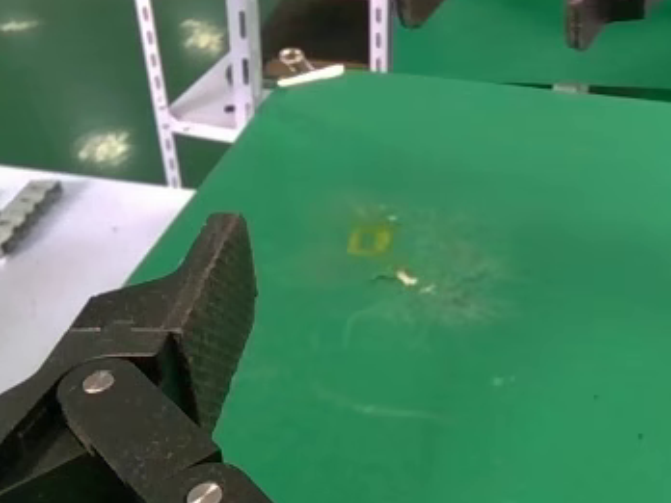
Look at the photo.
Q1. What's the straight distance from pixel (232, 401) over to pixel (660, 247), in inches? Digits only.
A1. 13.9

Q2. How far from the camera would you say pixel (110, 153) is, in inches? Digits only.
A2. 86.7

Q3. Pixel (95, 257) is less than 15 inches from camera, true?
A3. no

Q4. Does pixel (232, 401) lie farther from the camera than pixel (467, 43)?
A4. no

